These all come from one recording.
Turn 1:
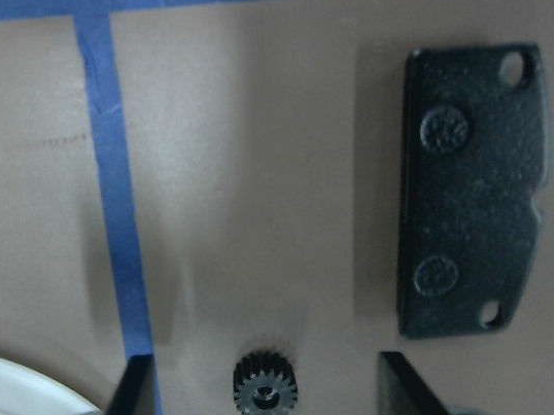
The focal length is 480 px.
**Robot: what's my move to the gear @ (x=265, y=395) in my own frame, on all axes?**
The TCP reaches the gear @ (x=265, y=395) after a tool-frame translation of 0.1 cm right, 0.8 cm down and 0.1 cm forward.

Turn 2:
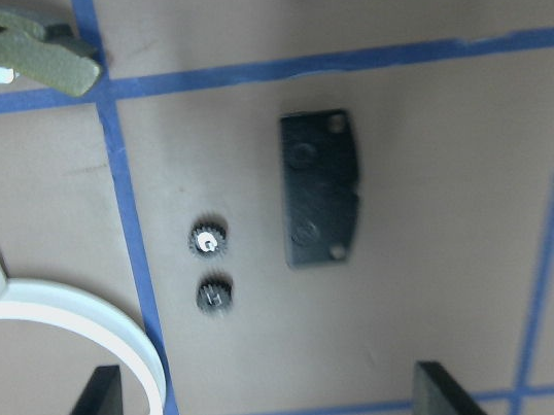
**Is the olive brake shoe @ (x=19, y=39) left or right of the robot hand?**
To center on the olive brake shoe @ (x=19, y=39), the arm must translate left.

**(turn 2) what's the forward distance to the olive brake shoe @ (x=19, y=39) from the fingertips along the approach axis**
The olive brake shoe @ (x=19, y=39) lies ahead of the gripper tips, along the gripper axis, by 5.5 cm.

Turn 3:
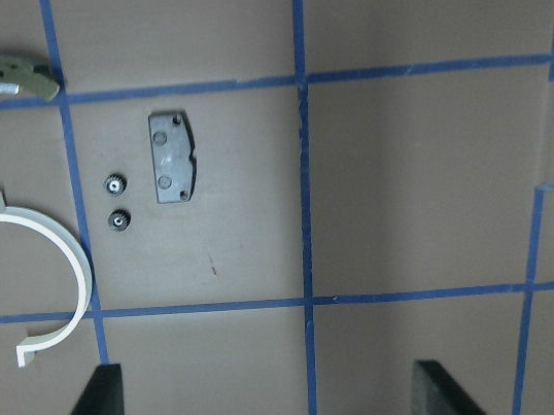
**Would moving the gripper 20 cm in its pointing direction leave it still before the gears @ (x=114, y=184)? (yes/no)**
Yes

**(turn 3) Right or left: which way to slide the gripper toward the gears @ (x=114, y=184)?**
To grasp the gears @ (x=114, y=184), the jaws have to slide left.

